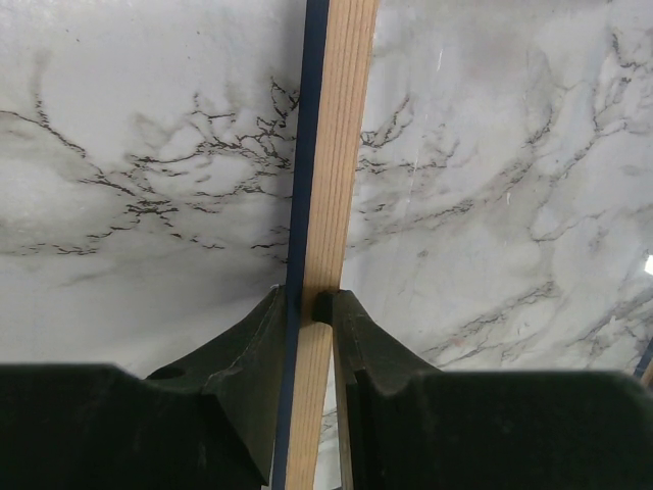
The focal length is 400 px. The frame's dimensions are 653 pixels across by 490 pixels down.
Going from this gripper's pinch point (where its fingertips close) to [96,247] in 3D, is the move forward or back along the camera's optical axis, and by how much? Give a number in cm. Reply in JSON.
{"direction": "back", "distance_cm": 2.1}

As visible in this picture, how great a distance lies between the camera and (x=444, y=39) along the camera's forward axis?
0.145 meters

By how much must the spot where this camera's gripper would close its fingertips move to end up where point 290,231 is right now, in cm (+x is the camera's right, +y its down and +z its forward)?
(-0.8, -2.6, 0.3)

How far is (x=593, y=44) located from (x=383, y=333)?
0.168 meters

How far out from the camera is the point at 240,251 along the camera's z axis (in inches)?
5.85

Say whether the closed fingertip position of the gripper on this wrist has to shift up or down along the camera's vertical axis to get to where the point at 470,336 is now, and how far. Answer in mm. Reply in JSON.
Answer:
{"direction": "down", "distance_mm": 30}

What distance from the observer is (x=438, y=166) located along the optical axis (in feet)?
0.551

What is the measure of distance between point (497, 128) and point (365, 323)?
4.55 inches

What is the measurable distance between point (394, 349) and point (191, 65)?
9.9 centimetres

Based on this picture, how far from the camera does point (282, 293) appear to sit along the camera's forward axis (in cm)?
13.7

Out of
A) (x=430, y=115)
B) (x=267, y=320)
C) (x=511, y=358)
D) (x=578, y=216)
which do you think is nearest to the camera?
(x=267, y=320)

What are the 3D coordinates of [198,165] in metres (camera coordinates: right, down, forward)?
(-0.043, -0.027, 0.130)

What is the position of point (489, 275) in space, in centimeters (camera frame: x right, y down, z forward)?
(8.4, 1.3, 20.9)

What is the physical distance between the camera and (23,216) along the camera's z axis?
11.7 centimetres

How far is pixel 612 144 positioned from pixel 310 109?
0.564ft

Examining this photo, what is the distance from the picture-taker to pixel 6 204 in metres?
0.114

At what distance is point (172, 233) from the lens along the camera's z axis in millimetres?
136

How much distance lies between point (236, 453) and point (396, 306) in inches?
5.35

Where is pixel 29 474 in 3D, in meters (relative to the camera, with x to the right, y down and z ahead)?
(-0.022, 0.016, 0.029)

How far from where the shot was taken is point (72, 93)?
0.109 m

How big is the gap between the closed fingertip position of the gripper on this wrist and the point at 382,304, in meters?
0.050

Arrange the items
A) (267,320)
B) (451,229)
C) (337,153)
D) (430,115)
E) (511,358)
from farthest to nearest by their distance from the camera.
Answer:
(511,358)
(451,229)
(430,115)
(337,153)
(267,320)

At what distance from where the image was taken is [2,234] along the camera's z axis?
116mm

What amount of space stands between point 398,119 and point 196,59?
7.4 centimetres

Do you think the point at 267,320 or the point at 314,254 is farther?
the point at 314,254

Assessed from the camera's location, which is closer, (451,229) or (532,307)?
(451,229)

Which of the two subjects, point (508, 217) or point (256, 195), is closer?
point (256, 195)
